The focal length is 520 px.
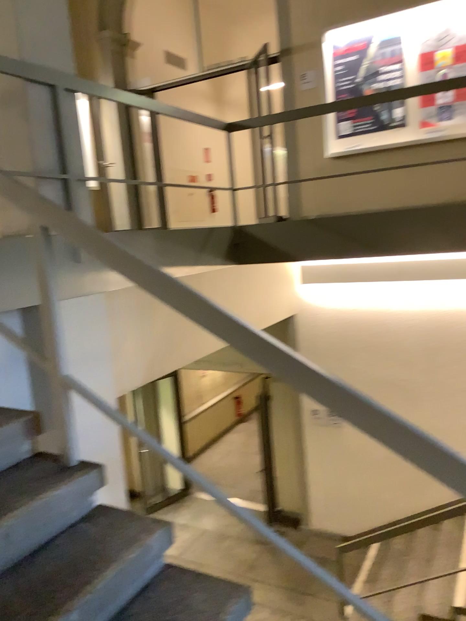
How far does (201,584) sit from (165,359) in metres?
2.67

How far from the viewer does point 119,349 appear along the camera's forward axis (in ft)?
12.7

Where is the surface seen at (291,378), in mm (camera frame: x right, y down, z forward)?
(153, 193, 1335)

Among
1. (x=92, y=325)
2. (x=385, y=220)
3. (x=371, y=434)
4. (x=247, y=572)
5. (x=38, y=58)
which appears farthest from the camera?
(x=385, y=220)

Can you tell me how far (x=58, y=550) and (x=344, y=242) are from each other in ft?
10.6

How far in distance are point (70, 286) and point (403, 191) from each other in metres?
2.78

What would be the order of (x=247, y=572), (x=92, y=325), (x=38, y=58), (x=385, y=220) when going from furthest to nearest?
(x=385, y=220) > (x=92, y=325) > (x=38, y=58) > (x=247, y=572)

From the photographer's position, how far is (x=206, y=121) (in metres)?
4.28

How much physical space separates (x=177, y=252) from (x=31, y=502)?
7.64 feet

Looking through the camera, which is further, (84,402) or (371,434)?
(84,402)

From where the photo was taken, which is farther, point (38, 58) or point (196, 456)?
point (38, 58)

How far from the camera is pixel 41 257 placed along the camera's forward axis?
2213 millimetres

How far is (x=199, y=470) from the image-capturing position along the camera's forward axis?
62.1 inches

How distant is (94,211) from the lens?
3129mm

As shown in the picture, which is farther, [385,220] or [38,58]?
[385,220]

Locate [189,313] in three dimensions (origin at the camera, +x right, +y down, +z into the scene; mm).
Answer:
(-115, 25, 1398)

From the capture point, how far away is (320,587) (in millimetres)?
1439

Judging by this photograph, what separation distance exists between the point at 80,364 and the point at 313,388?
2.16 m

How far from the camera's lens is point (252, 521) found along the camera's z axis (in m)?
1.26

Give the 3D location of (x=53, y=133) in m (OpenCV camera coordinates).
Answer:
(-0.97, -0.93, 2.82)

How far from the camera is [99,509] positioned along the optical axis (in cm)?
183

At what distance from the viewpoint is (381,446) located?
1.28m

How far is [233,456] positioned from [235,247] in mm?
2893
